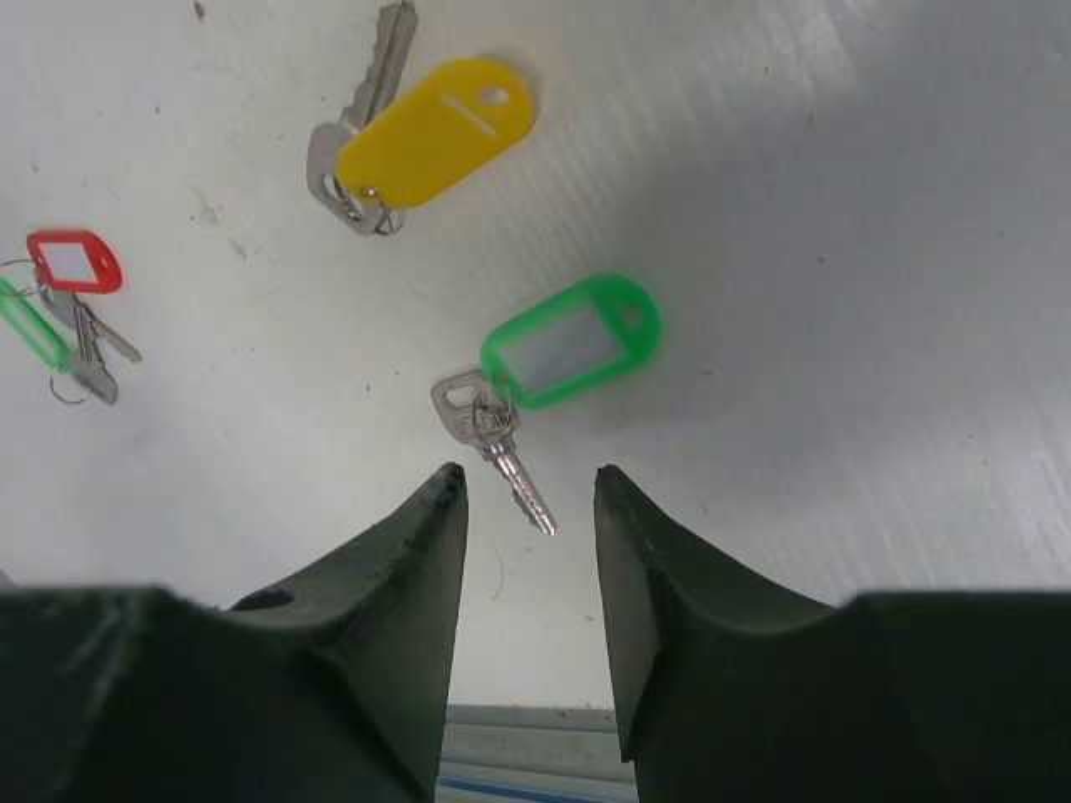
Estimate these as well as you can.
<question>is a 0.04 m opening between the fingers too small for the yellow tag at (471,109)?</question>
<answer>No</answer>
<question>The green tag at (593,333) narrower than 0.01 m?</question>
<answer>No</answer>
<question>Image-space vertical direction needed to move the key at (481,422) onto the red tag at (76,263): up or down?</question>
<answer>Up</answer>
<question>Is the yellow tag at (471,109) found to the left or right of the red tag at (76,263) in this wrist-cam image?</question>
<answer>Right</answer>
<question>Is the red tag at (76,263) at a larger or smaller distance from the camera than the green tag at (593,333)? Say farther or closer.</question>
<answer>Farther</answer>
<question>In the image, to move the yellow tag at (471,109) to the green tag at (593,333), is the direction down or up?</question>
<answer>Down</answer>
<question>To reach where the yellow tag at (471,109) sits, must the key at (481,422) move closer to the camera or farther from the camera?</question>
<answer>Closer</answer>
